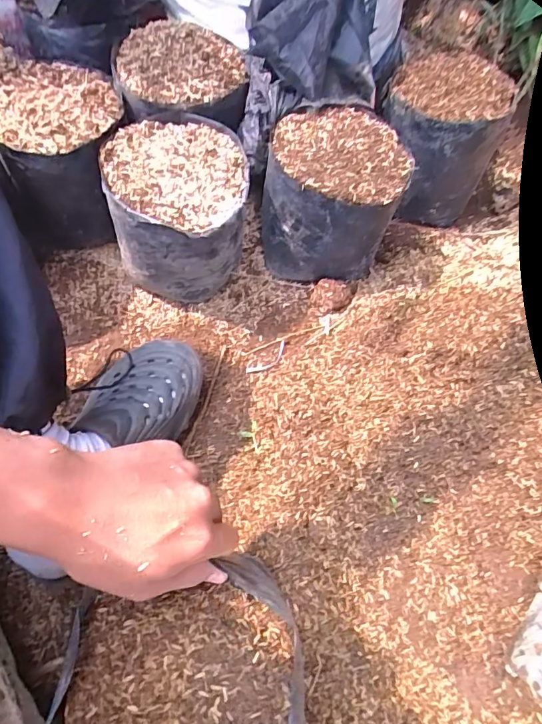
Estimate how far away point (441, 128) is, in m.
0.56
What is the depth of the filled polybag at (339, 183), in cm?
58.6
